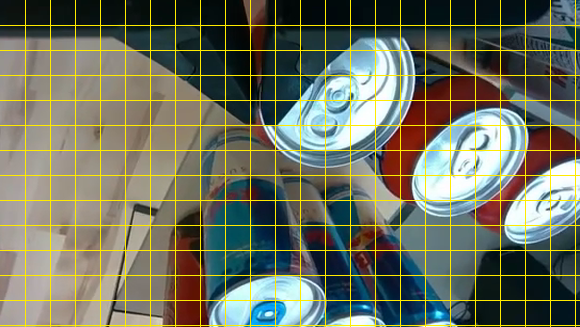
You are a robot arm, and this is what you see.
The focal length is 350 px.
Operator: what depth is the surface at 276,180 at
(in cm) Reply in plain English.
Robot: About 20.5cm.
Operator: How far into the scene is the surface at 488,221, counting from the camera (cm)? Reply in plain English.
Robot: Around 18.5cm.
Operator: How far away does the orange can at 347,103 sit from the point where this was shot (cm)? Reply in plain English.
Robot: The orange can at 347,103 sits about 11.6cm away.
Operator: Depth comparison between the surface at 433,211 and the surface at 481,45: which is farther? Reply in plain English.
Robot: The surface at 481,45, it's more distant.
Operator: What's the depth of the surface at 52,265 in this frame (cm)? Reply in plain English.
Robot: I'd estimate 44.5cm.
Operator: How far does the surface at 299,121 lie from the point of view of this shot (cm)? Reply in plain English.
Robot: Maybe 11.6cm.
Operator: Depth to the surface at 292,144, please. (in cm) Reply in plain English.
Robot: 12.2cm.
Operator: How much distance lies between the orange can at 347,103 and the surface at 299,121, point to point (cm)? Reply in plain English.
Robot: Close to 1.7cm.
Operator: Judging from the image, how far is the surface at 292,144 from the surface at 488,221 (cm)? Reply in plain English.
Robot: Around 13.0cm.
